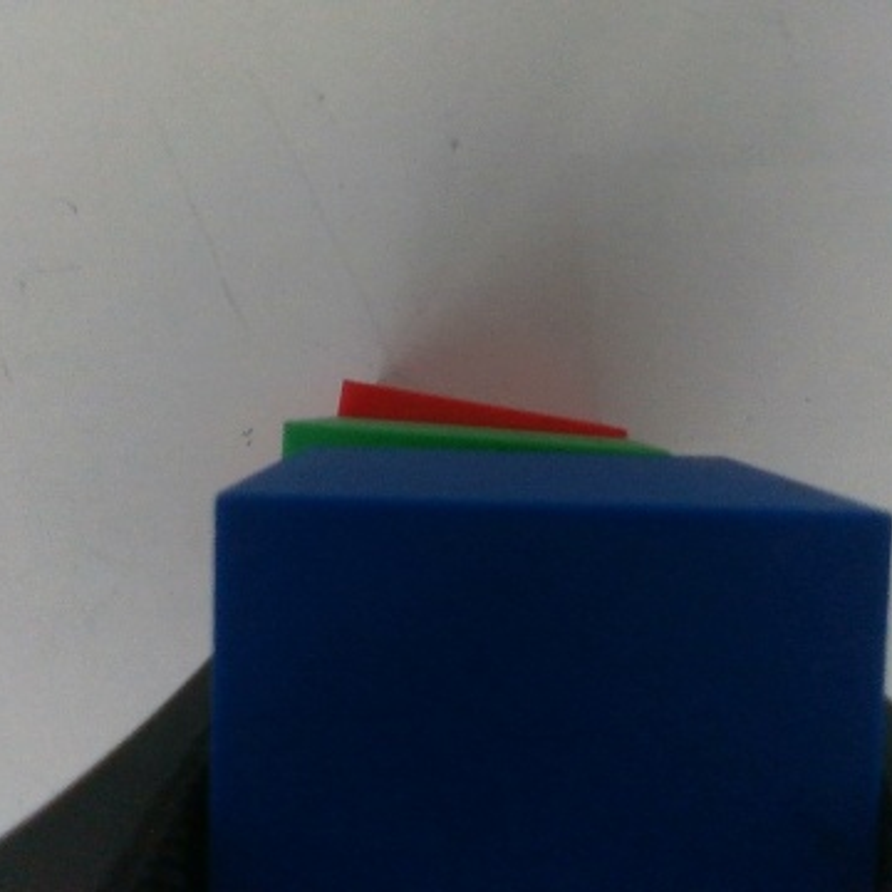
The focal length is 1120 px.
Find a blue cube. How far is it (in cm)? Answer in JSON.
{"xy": [553, 642], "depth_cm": 9.2}
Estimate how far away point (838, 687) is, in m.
0.094
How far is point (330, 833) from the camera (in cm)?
9.3
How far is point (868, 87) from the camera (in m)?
0.243
